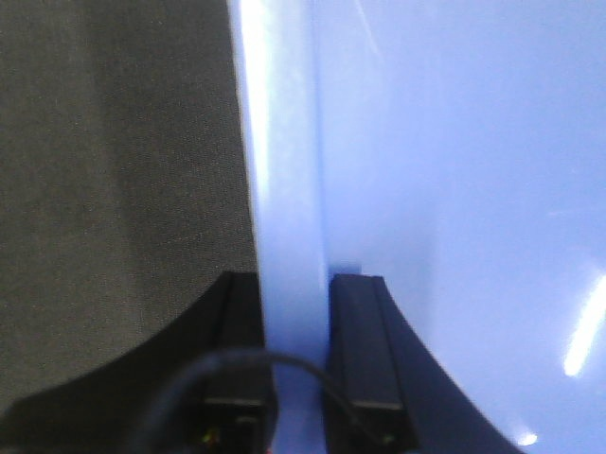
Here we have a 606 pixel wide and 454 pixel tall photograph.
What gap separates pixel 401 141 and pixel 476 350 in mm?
80

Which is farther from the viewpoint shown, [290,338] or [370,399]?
[290,338]

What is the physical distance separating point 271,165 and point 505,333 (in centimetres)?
11.9

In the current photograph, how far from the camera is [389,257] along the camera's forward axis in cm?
15.2

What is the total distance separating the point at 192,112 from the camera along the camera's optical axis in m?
0.322

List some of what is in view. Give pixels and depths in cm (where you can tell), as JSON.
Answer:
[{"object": "dark cable", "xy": [284, 358]}, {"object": "blue tray", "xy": [454, 189], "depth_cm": 14.6}]

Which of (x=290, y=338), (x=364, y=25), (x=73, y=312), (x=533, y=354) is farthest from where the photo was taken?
(x=73, y=312)

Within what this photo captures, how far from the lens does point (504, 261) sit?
154 mm

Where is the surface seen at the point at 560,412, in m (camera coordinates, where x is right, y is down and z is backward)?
(0.098, 0.076, -0.173)

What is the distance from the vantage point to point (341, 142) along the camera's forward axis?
0.460ft

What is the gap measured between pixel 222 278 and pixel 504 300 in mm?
101

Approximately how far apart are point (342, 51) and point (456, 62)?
0.109ft

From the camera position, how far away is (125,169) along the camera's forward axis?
30.7 cm

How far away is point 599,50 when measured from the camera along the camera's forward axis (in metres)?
0.134

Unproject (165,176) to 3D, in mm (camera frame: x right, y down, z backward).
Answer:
(-85, -20, -313)

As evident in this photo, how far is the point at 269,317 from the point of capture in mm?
90

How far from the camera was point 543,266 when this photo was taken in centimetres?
15.5

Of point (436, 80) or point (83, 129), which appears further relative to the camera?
point (83, 129)
